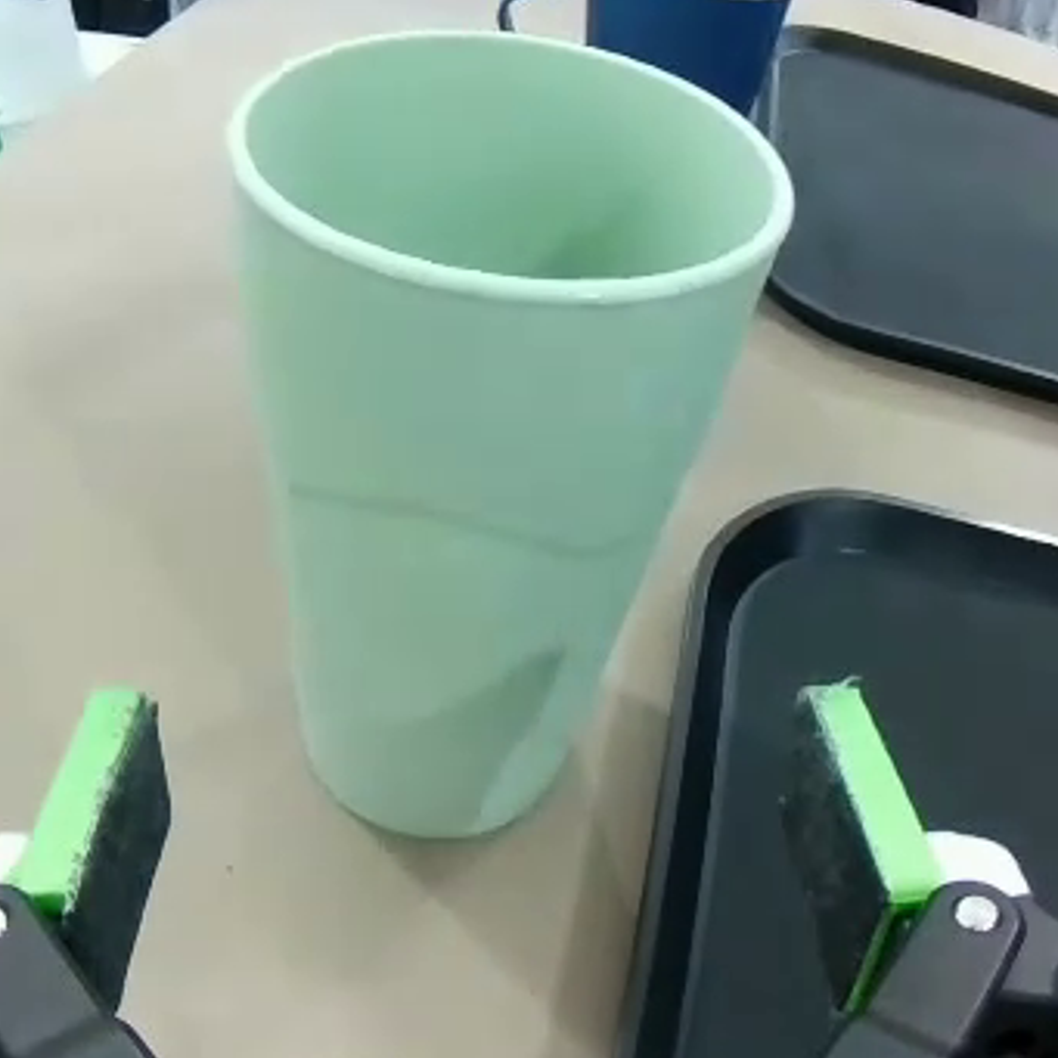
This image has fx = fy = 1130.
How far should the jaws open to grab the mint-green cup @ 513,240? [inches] It measures about 2.8 in.
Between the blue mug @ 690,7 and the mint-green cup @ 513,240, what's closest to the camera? That's the mint-green cup.
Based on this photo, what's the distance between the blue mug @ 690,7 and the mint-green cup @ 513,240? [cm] approx 19.1 cm
